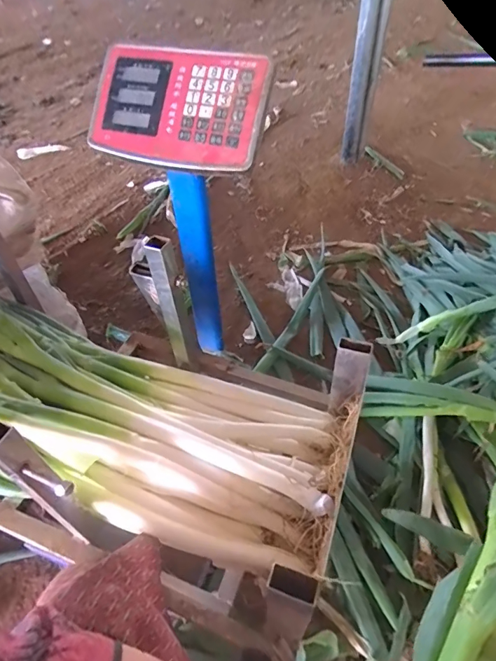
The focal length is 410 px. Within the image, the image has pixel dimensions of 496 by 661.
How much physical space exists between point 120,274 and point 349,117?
107.7cm

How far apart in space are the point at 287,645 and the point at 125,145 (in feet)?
2.15

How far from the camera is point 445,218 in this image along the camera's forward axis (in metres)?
1.56

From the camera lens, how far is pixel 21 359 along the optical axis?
1.937ft

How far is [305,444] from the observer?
55.9cm

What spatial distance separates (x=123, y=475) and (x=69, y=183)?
178.0 cm

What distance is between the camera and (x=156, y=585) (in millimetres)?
423

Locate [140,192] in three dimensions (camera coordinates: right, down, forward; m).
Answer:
(-0.457, -0.588, 1.752)

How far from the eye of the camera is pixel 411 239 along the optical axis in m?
1.43

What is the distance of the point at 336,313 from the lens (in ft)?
3.84

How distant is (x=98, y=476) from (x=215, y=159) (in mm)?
429

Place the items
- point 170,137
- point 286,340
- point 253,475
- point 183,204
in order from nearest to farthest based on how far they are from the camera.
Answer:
1. point 253,475
2. point 170,137
3. point 183,204
4. point 286,340

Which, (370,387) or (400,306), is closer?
(370,387)

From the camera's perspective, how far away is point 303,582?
34.1cm

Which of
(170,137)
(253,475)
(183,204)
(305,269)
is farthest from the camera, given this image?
(305,269)

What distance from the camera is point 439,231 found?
4.809 ft

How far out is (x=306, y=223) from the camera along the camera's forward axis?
1523mm

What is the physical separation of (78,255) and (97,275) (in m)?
0.16

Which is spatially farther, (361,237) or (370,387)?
(361,237)

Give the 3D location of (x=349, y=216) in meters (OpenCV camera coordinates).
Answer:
(0.378, -0.426, 1.542)

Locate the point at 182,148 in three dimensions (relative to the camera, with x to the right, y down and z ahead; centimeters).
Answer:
(-8.7, -24.3, 55.0)

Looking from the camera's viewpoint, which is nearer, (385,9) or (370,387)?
(370,387)

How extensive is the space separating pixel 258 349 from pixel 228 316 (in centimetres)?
15.6
